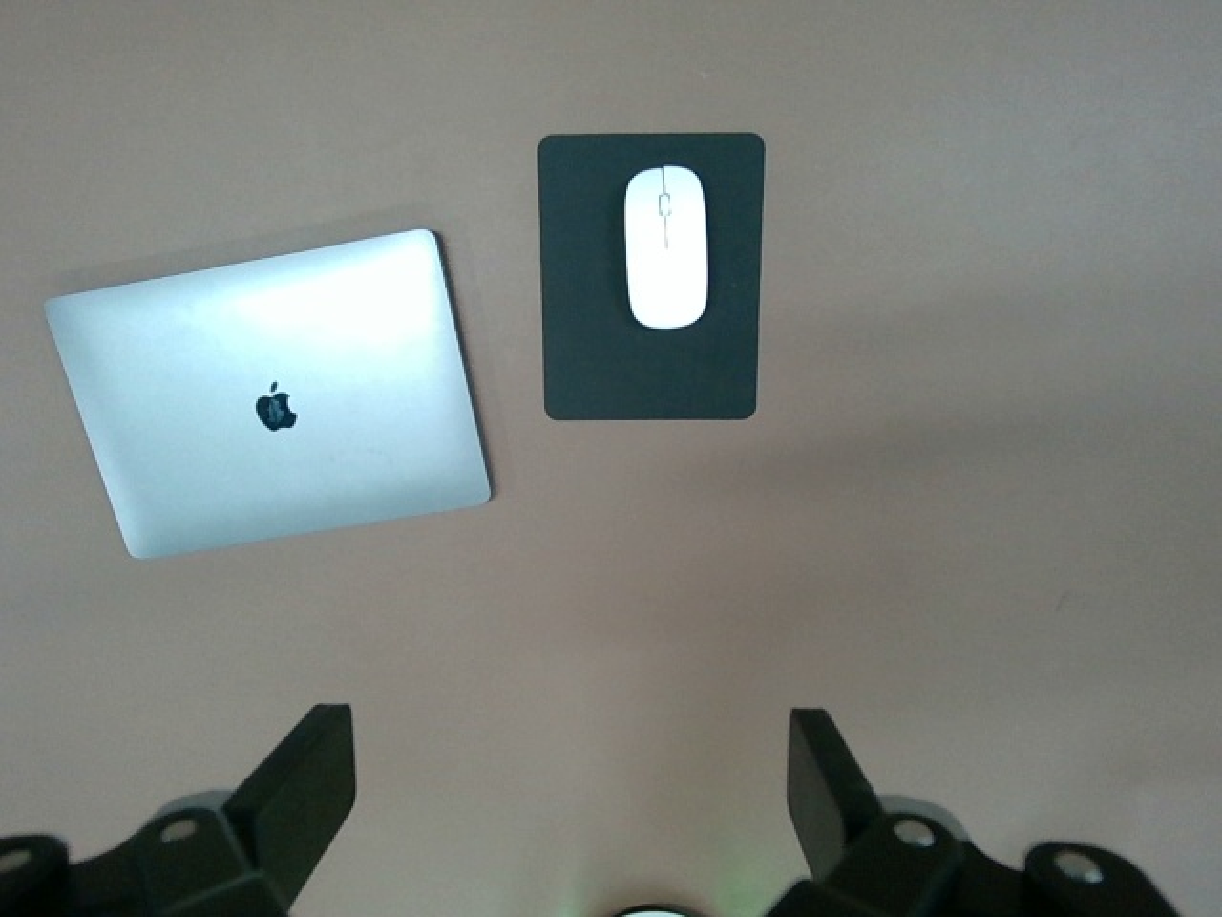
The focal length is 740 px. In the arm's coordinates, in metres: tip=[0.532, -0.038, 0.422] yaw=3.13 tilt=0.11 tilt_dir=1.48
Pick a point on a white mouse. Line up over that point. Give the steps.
White mouse: at (663, 199)
Spot straight below the gripper: (608, 436)
Offset right in the picture ≈ 0.043 m
Offset up in the picture ≈ 0.174 m
Picture right, in the arm's axes = (cos(yaw), sin(yaw)) = (cos(3.13), sin(3.13)) = (-1.000, 0.012)
Picture up, in the arm's axes = (-sin(yaw), cos(yaw)) = (-0.012, -1.000)
Move = offset right * picture right + offset up * picture up = 0.043 * (-1.000, 0.012) + 0.174 * (-0.012, -1.000) = (-0.045, -0.173) m
Target = tip + move = (0.532, -0.038) + (-0.045, -0.173) = (0.487, -0.211) m
Length of the move = sqrt((-0.045)^2 + (-0.173)^2) = 0.179 m
Already lined up (within 0.02 m)? 0.179 >= 0.02, so no
